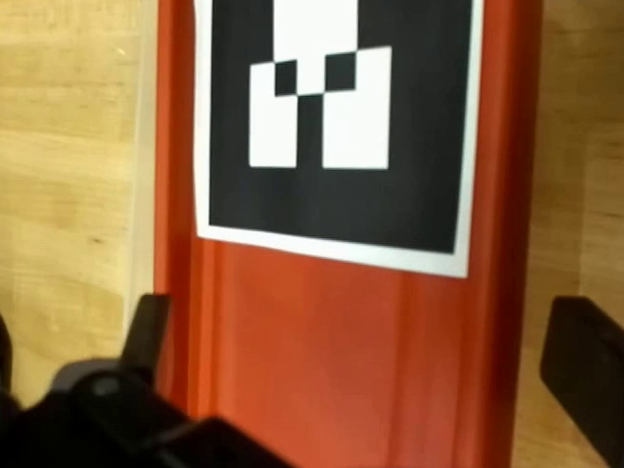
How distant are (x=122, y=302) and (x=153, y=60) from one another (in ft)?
0.402

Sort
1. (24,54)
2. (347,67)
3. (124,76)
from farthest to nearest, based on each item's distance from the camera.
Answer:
(24,54)
(124,76)
(347,67)

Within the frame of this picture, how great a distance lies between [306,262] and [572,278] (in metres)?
0.085

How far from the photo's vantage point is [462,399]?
0.504 ft

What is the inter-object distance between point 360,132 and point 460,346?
0.057 m

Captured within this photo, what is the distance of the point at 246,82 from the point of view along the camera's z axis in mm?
201

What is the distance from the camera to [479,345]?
0.491ft

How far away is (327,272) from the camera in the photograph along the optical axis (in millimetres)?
186

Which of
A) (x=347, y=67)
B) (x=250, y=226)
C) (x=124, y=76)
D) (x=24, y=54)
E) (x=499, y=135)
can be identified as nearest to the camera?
(x=499, y=135)

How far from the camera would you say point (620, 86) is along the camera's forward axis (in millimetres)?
214

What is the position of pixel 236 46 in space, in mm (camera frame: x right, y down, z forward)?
(-22, -54, 203)

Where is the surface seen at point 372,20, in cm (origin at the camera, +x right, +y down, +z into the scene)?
(1.4, -5.1, 17.1)

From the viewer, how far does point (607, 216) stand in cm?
21.6

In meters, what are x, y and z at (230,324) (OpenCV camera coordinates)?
(-0.025, 0.028, 0.214)

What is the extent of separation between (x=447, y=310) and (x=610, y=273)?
0.080m

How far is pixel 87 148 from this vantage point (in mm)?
366

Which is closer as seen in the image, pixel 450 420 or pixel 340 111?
pixel 450 420

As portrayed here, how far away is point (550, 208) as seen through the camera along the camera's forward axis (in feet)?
0.739

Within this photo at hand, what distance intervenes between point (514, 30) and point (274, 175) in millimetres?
76

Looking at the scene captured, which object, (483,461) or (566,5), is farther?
(566,5)

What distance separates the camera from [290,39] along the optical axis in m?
0.189

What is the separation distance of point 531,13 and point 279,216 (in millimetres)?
83

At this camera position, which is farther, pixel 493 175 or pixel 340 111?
pixel 340 111
